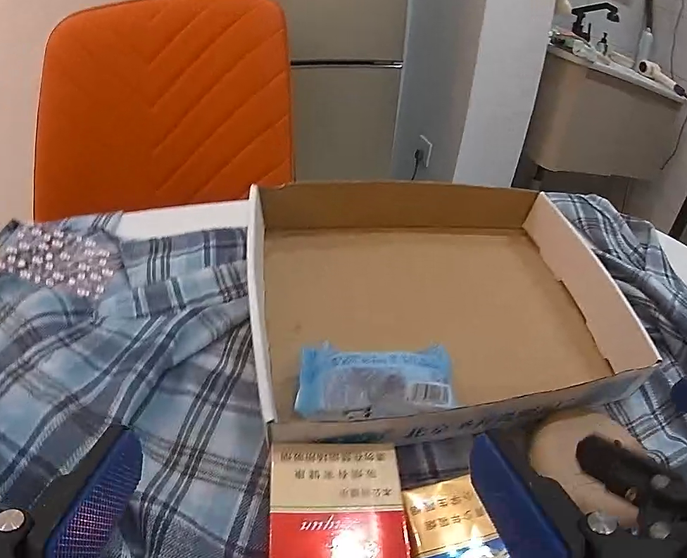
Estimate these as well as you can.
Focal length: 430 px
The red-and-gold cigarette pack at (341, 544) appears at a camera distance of 14.2 cm.
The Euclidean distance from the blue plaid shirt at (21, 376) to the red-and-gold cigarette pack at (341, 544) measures 16.8 cm.
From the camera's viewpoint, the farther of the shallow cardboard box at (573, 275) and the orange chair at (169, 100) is the orange chair.
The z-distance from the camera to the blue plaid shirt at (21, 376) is 16.5 cm.
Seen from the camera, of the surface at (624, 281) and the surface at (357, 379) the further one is the surface at (624, 281).
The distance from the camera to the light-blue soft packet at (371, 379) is 19.5 cm.
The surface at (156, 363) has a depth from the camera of 21.1 cm.
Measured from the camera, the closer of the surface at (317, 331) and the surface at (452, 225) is the surface at (317, 331).
